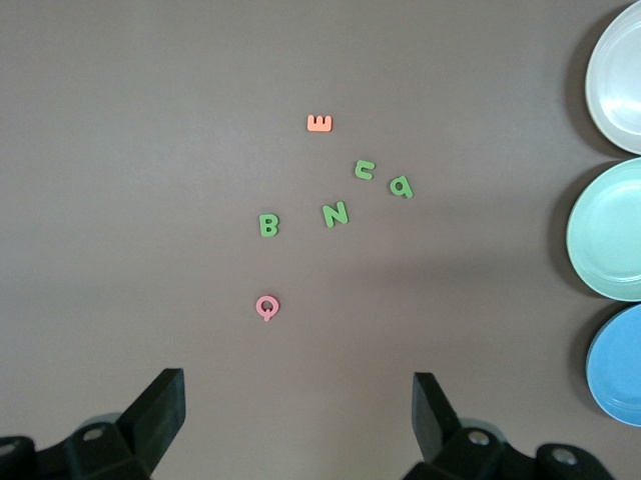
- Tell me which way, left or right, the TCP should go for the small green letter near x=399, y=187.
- Right
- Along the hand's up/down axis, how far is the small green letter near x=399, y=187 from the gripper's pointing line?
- 4.3 in up
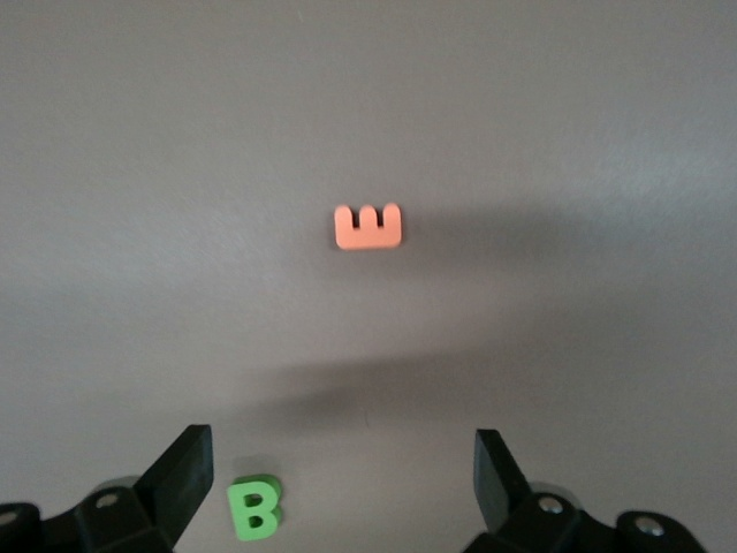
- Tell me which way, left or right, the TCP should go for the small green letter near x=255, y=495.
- Left
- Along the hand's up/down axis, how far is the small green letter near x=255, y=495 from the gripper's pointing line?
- 2.2 in down
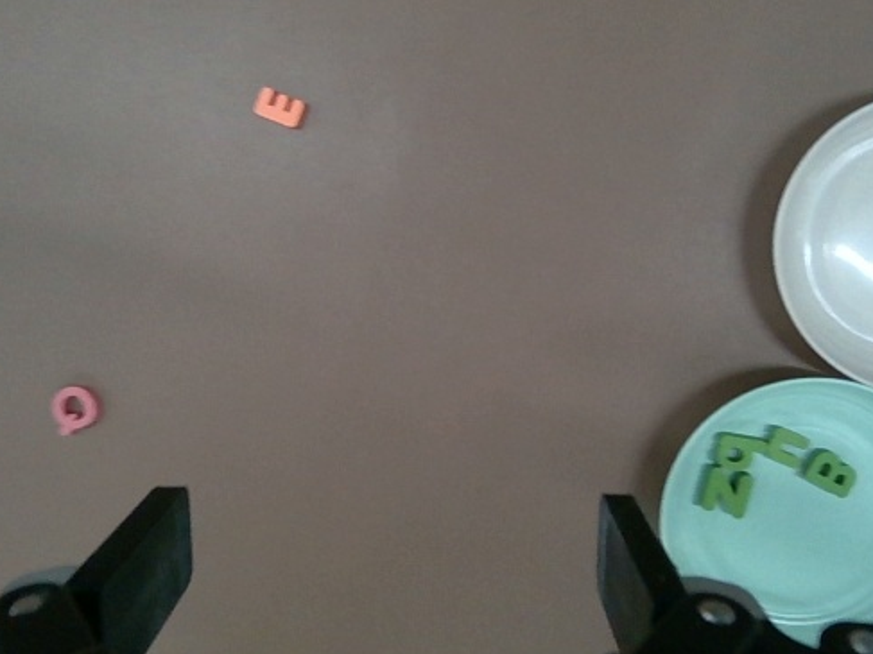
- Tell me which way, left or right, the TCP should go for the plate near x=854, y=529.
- Right
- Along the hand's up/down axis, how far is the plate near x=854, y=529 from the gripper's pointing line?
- 5.8 in down
